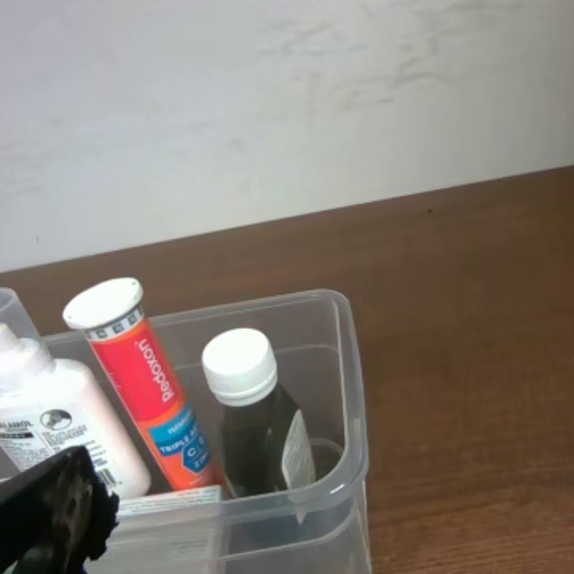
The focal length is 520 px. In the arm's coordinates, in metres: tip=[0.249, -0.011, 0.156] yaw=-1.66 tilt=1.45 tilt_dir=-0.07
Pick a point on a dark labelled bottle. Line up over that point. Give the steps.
Dark labelled bottle: at (265, 440)
Going straight down, the gripper lands: below the picture
Gap right in the picture ~ -0.052 m
Gap up in the picture ~ 0.096 m
Picture right, in the arm's axes = (cos(yaw), sin(yaw)) = (cos(-1.66), sin(-1.66)) = (-0.089, -0.996)
Picture up, in the arm's axes = (-sin(yaw), cos(yaw)) = (0.996, -0.089)
Move = gap right * picture right + gap up * picture up = -0.052 * (-0.089, -0.996) + 0.096 * (0.996, -0.089) = (0.100, 0.043) m
New position = tip + move = (0.249, -0.011) + (0.100, 0.043) = (0.349, 0.032) m
Distance to move = sqrt(0.100**2 + 0.043**2) = 0.109 m
Lined up before moving (within 0.02 m)? 0.109 >= 0.02, so no
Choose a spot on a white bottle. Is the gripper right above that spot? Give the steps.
White bottle: at (39, 404)
Going straight down, the gripper lands: below the picture
Gap right in the picture ~ -0.162 m
Gap up in the picture ~ 0.117 m
Picture right, in the arm's axes = (cos(yaw), sin(yaw)) = (cos(-1.66), sin(-1.66)) = (-0.089, -0.996)
Picture up, in the arm's axes = (-sin(yaw), cos(yaw)) = (0.996, -0.089)
Move = gap right * picture right + gap up * picture up = -0.162 * (-0.089, -0.996) + 0.117 * (0.996, -0.089) = (0.131, 0.151) m
New position = tip + move = (0.249, -0.011) + (0.131, 0.151) = (0.380, 0.140) m
Distance to move = sqrt(0.131**2 + 0.151**2) = 0.200 m
Lined up (within 0.02 m)? 0.200 >= 0.02, so no
